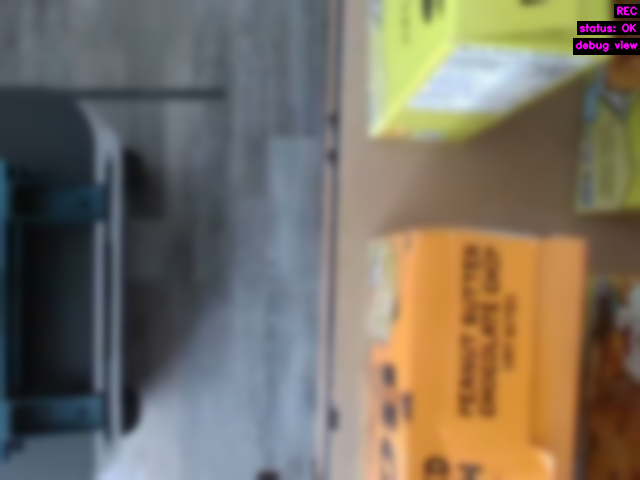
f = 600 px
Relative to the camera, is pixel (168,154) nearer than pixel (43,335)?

no

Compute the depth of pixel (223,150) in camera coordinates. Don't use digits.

one hundred four centimetres

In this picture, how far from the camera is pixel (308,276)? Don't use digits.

one hundred four centimetres

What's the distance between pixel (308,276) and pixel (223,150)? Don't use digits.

twenty-six centimetres

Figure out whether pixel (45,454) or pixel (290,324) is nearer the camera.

pixel (45,454)

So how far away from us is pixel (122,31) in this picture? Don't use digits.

one hundred five centimetres

